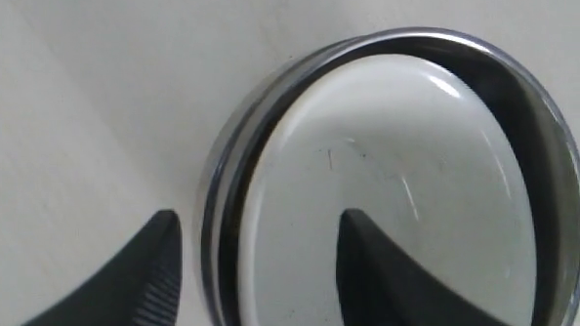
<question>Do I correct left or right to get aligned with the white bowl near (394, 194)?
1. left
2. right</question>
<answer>2</answer>
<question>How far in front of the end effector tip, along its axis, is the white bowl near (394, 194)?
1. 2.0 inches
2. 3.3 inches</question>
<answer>2</answer>
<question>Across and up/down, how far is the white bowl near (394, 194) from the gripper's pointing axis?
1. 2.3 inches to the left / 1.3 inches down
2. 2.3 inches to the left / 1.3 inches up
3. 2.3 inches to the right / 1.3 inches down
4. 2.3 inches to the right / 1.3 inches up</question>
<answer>3</answer>
